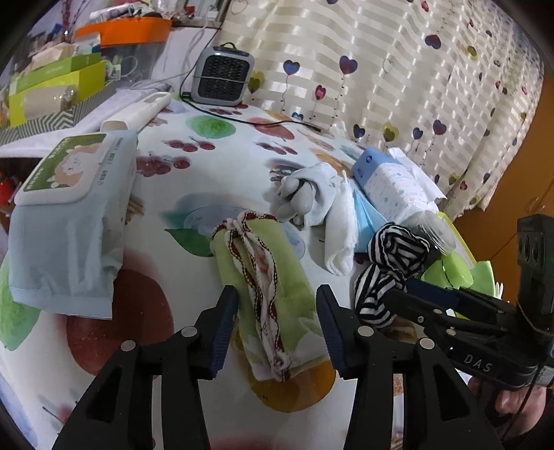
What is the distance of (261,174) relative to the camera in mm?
254

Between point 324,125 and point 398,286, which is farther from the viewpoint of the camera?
point 324,125

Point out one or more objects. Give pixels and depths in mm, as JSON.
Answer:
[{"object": "fruit-print tablecloth", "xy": [222, 153], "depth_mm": 258}, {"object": "rolled green towel", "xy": [273, 277], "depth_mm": 124}]

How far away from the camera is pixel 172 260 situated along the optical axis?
0.144 m

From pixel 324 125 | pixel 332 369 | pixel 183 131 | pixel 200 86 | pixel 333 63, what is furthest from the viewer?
pixel 324 125

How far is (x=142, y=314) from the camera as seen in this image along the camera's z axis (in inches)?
4.39

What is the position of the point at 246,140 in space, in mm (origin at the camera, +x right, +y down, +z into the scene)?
(-46, -147, 305)

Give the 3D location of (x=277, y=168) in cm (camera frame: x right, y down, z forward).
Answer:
(0.2, -8.9, 27.6)

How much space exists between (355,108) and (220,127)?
50.0 cm

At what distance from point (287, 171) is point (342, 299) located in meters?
0.182

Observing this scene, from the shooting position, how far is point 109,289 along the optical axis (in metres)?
0.087

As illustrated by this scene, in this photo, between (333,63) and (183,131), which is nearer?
(183,131)

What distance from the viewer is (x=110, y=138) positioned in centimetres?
11.9

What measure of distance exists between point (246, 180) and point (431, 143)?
33.53 inches

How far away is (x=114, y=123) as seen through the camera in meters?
0.177

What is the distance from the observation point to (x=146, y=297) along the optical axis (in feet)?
0.391

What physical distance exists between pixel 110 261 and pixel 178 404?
0.100 metres

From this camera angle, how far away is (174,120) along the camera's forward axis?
0.286 metres
